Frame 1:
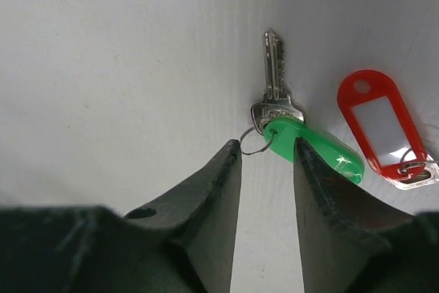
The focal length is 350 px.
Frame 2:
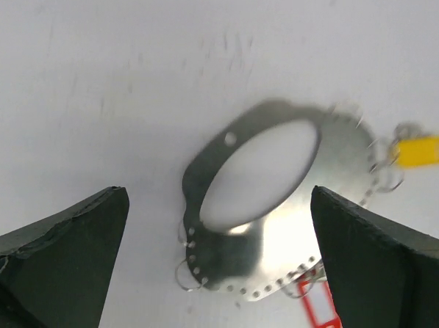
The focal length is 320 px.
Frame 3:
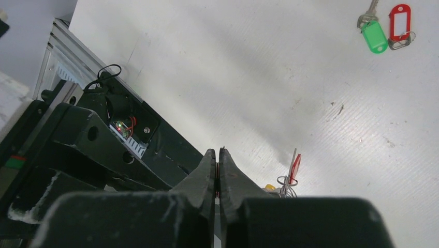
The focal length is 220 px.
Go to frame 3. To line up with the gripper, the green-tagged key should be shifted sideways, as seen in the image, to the left.
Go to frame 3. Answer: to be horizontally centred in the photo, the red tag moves left.
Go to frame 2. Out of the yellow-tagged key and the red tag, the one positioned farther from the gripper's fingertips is the yellow-tagged key.
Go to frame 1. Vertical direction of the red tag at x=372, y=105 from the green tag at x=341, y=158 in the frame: up
